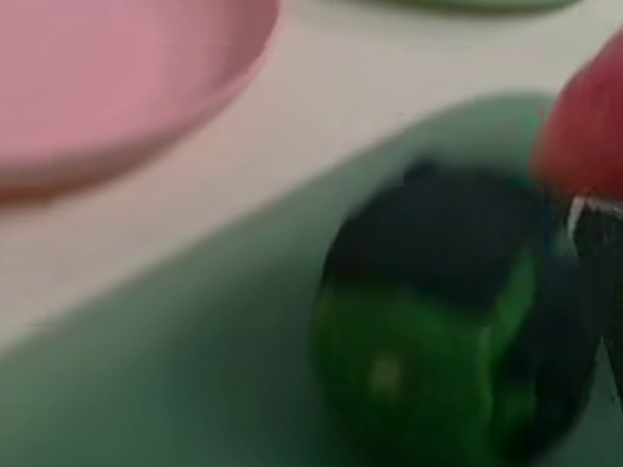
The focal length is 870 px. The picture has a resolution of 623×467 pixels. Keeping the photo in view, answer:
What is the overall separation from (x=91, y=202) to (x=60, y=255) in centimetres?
2.2

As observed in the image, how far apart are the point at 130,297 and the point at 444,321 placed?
3.56 inches

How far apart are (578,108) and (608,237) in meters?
0.136

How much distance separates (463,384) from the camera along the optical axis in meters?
0.158

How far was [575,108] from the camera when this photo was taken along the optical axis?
0.744ft

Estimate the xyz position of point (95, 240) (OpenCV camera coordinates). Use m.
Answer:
(-0.058, 0.002, 0.229)

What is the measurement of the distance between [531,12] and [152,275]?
0.220 metres

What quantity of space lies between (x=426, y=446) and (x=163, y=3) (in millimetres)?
205

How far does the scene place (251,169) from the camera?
0.857ft

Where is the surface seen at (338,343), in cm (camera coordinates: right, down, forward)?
(0.5, 2.1, 17.0)

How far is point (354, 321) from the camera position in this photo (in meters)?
0.167

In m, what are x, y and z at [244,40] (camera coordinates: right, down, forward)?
(-0.023, -0.065, 0.286)

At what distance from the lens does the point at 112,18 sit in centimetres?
30.2

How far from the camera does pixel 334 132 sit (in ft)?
0.922

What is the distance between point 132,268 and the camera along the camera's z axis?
0.224 meters

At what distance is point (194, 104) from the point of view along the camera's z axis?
26.6cm

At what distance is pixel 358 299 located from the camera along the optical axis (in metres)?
0.166
